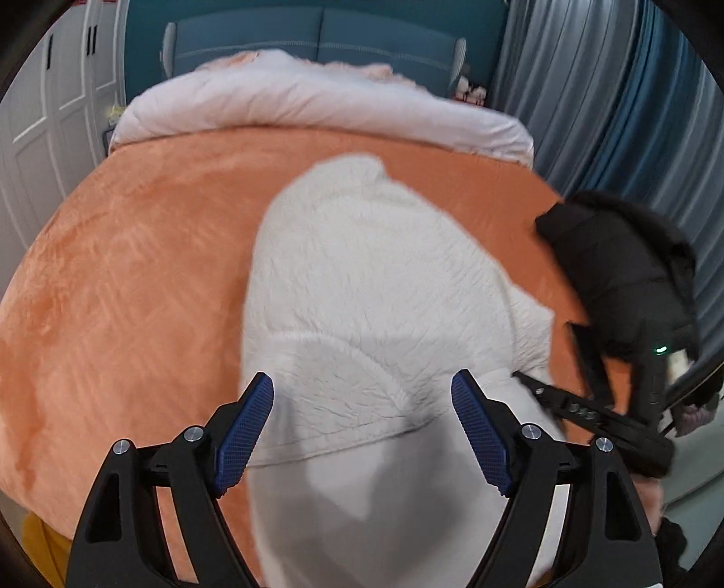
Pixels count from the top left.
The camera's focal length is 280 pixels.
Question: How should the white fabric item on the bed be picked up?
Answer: Pinch a loose edge or fold of the fabric and lift it slowly so it doesn't snag or drag the bed cover.

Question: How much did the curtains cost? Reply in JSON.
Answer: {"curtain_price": null, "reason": "The price can't be told from the photo."}

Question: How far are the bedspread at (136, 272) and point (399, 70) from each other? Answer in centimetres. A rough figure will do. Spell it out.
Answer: one hundred eighty centimetres

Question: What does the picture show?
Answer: A gripper's view of a bed with an orange cover, a pale fabric item lying on it, a rolled-back pale duvet near the headboard, and blue-grey curtains to the right.

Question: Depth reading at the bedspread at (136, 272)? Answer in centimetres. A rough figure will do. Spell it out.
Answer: thirty-two centimetres

